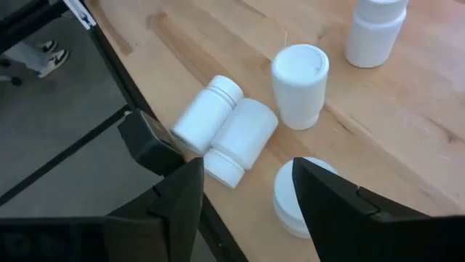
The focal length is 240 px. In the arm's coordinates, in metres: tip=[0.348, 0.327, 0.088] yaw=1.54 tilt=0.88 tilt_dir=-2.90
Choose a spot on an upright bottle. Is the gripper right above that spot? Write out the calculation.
Upright bottle: pixel (285, 192)
Where the gripper would land: (274, 198)
Offset right in the picture ≈ 0.009 m
Offset up in the picture ≈ 0.003 m
Picture right, in the arm's axes = (cos(yaw), sin(yaw)) = (cos(1.54), sin(1.54)) = (0.031, 1.000)
Picture up, in the arm's axes = (-sin(yaw), cos(yaw)) = (-1.000, 0.031)
Move = offset right × picture right + offset up × picture up = 0.009 × (0.031, 1.000) + 0.003 × (-1.000, 0.031) = (-0.003, 0.009) m
New position = tip + move = (0.348, 0.327) + (-0.003, 0.009) = (0.345, 0.336) m
Distance to move = √((-0.003)² + 0.009²) = 0.009 m
Lined up (within 0.02 m)? 0.009 < 0.02, so yes
